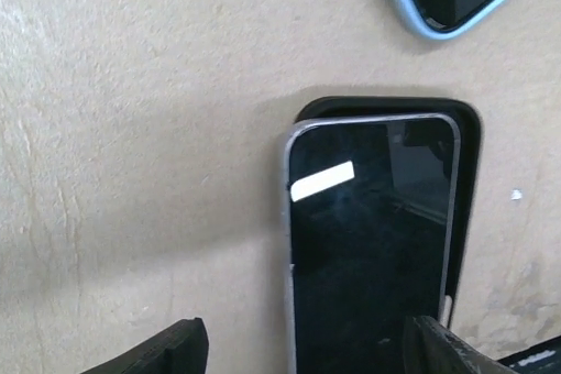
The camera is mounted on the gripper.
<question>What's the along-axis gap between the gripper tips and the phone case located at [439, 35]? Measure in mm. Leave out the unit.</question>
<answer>82</answer>
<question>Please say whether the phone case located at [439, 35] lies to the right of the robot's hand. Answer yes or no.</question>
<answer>yes</answer>
